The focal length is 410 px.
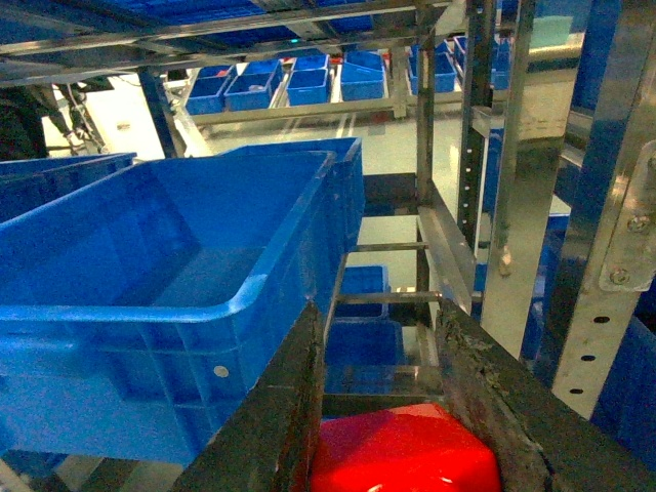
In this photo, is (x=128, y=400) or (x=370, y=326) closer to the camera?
(x=128, y=400)

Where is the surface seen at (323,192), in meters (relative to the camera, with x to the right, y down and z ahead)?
(-0.014, -0.077, 0.514)

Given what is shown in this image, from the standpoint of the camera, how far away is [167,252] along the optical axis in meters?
0.73

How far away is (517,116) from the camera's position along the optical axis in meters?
0.25

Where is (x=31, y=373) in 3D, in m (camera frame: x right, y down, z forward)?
(-0.204, 0.081, 0.275)

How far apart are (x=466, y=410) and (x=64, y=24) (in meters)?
0.58

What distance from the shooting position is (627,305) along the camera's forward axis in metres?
0.36

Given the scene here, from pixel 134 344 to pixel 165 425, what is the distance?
81mm

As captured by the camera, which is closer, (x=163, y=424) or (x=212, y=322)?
(x=212, y=322)

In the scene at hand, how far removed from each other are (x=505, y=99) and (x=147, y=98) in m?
1.00

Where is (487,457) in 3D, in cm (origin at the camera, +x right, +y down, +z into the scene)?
(2.6, 3.5, 6.9)

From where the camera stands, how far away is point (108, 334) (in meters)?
0.27

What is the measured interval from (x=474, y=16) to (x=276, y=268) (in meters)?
0.76

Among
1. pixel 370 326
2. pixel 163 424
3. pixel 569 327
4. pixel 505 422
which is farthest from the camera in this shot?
pixel 370 326

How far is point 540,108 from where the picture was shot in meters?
0.25

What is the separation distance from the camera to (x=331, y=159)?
23.77 inches

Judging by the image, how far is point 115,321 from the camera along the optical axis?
25.4cm

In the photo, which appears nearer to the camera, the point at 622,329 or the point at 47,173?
the point at 622,329

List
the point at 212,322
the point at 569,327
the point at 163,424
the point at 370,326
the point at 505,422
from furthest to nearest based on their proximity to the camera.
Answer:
the point at 370,326 > the point at 569,327 > the point at 163,424 > the point at 212,322 > the point at 505,422

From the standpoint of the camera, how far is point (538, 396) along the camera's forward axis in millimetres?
68

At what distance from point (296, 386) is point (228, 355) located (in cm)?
21.3

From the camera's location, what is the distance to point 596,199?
1.049 ft

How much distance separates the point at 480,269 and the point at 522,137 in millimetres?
153
